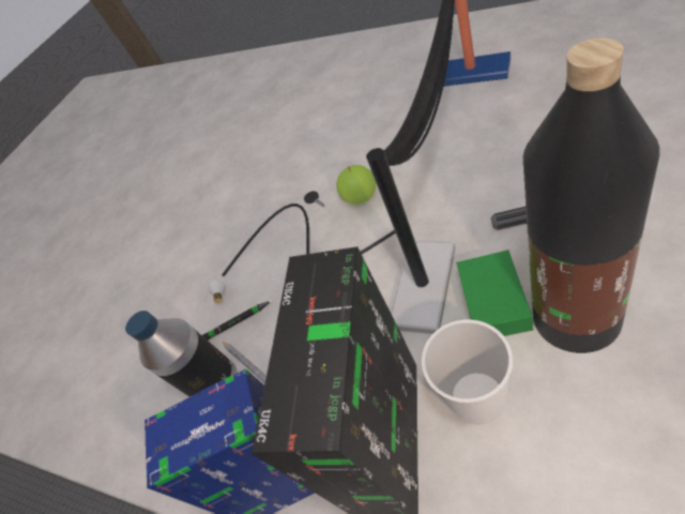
Q: The bottle @ (587, 201) — depth?
(A) 24.6 in
(B) 48.4 in
(C) 95.3 in
(D) 12.5 in
A: D
Q: The spot at (520, 332) or the box @ (216, 452): which one is farther away from the camera?
(A) the spot at (520, 332)
(B) the box @ (216, 452)
A: A
Q: How far off is the spot at (549, 202) from whoever took this picture?
(A) 13.3 in
(B) 6.2 in
A: A
Q: Compare the depth of the spot at (437, 194) and the spot at (208, 240). Which is farther?
(A) the spot at (208, 240)
(B) the spot at (437, 194)
A: A
Q: As seen in the photo, which lies farther from the camera: the spot at (210, 369) or the spot at (425, 458)?
(A) the spot at (210, 369)
(B) the spot at (425, 458)
A: A
